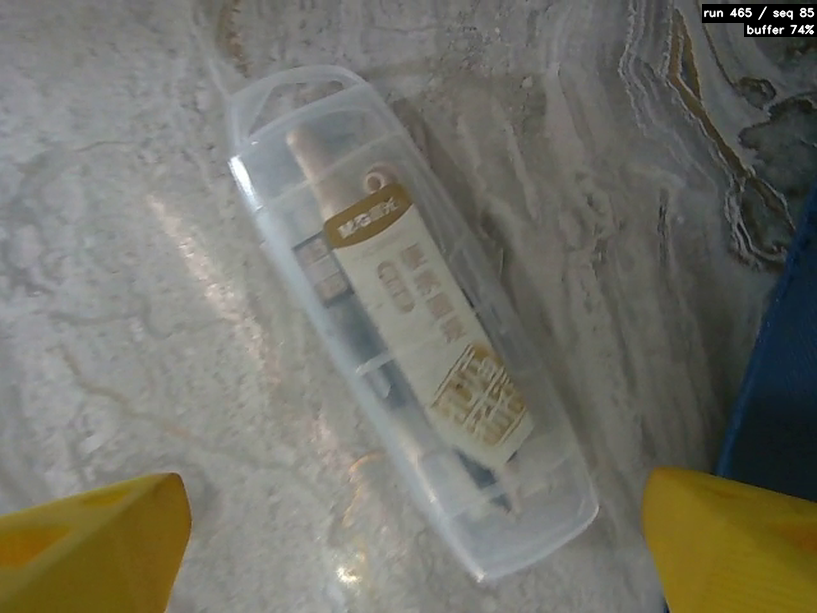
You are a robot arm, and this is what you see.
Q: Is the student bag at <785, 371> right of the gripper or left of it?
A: Right.
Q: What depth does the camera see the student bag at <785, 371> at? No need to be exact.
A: 5 inches.
